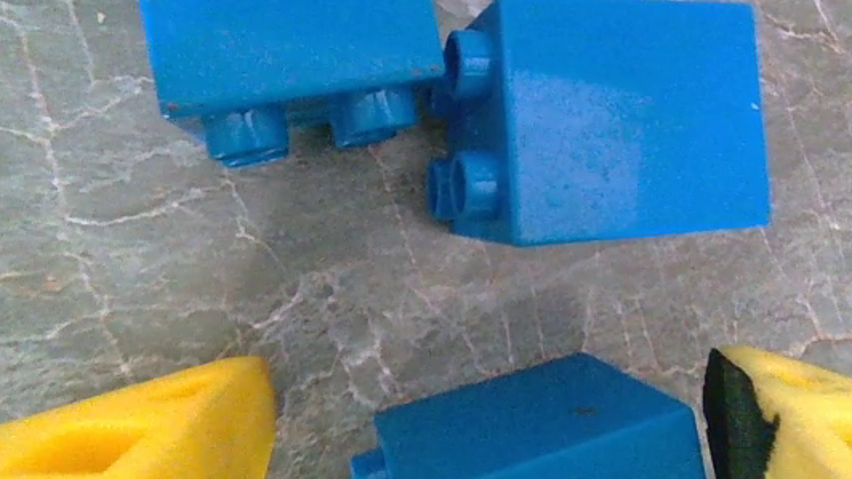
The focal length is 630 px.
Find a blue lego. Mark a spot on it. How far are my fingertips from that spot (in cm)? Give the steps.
Where the fingertips would meet: pixel (491, 382), depth ≈ 9.4 cm
Blue lego: pixel (538, 444), depth ≈ 7.6 cm
Ahead = object depth - fingertip depth = 7.6 - 9.4 = -1.8 cm
Right of the fingertips ≈ 0.6 cm
Down from the fingertips ≈ 0.1 cm
Distance = sqrt(ahead^2 + right^2 + down^2) = sqrt((-1.8)^2 + 0.6^2 + 0.1^2) = 1.9 cm
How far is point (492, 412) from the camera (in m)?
0.089
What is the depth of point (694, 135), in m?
0.084
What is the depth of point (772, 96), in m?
0.127
